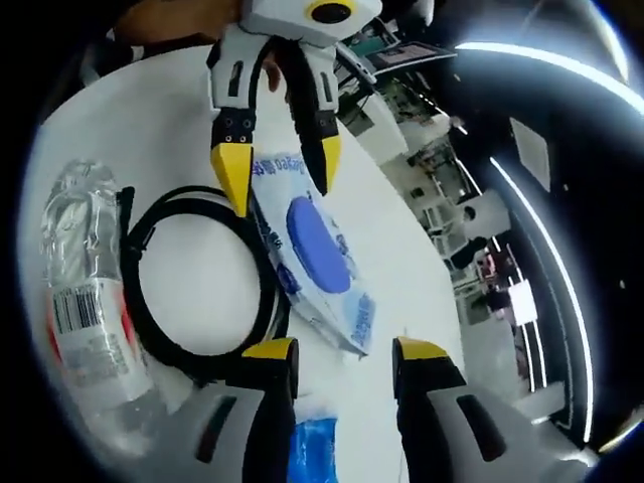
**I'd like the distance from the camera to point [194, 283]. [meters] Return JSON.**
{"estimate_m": 0.120}

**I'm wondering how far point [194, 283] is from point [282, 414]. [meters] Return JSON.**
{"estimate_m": 0.109}

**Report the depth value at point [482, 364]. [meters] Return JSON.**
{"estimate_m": 0.725}

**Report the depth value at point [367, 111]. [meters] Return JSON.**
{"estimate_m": 1.565}

